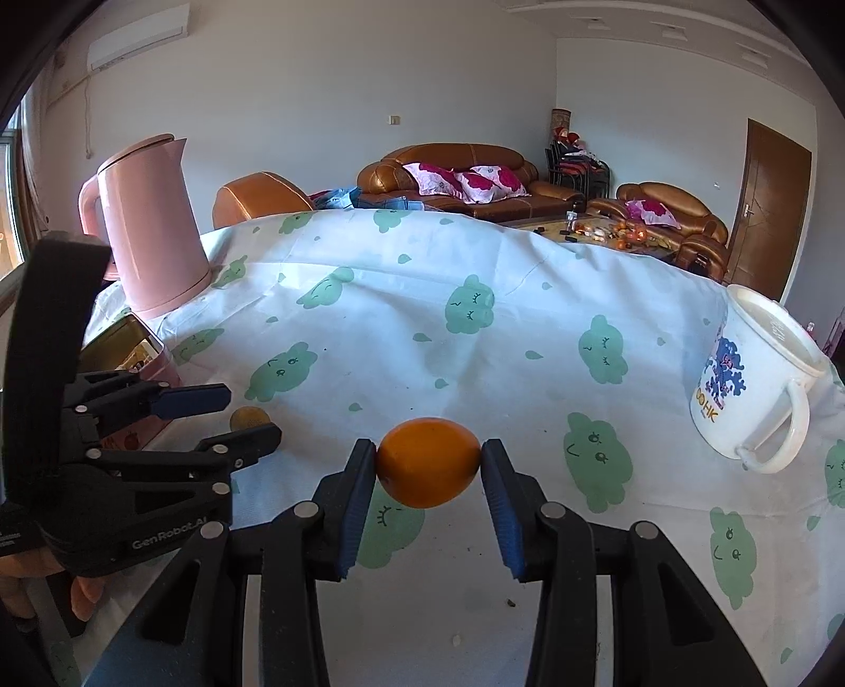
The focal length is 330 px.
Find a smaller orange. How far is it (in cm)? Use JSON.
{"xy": [426, 458], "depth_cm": 10.9}
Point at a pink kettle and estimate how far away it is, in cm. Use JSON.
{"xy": [159, 263], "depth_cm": 28.5}
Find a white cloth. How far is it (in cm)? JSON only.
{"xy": [365, 287], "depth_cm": 30.4}
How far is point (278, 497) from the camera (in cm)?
14.6
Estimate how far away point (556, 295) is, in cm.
25.9
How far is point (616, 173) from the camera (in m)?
2.964
